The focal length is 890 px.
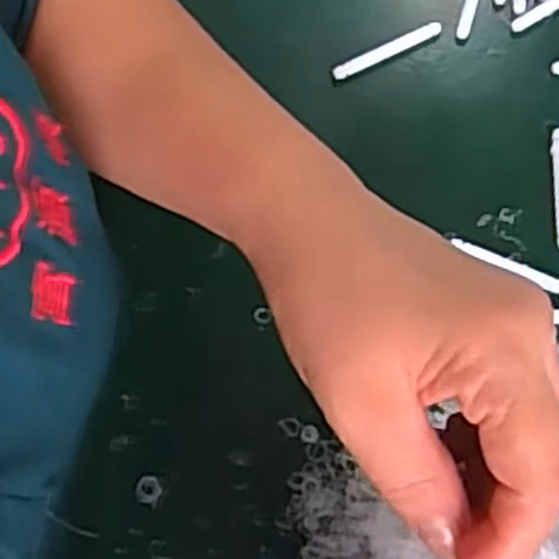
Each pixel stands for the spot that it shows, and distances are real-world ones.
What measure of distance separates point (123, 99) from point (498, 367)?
16.2cm

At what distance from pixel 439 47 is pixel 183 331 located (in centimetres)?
18.8

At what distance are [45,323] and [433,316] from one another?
0.374ft

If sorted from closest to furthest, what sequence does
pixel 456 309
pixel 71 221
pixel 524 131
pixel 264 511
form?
1. pixel 456 309
2. pixel 71 221
3. pixel 264 511
4. pixel 524 131

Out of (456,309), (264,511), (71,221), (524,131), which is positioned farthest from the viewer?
(524,131)

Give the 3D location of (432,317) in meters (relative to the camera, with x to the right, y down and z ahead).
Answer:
(0.043, 0.011, 0.250)

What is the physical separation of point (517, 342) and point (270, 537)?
178 mm

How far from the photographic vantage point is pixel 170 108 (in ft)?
1.02

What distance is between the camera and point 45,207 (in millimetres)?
276

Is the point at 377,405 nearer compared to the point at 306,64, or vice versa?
the point at 377,405

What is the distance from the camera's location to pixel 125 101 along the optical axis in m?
0.32

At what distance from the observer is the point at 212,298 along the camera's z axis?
41.1 centimetres

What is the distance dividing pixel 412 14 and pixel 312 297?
231 millimetres

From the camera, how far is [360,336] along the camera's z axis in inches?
10.13

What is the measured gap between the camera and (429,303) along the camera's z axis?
25.2 cm

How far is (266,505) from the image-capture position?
0.38 meters

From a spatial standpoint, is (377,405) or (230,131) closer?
(377,405)

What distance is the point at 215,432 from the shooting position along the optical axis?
39.3 centimetres

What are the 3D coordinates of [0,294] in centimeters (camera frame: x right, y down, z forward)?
(-7.7, 0.4, 25.3)

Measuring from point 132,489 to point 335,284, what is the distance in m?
0.17

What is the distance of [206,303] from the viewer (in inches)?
16.14

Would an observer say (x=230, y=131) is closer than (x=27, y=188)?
No

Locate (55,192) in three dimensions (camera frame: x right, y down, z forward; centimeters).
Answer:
(-7.0, -2.7, 28.2)
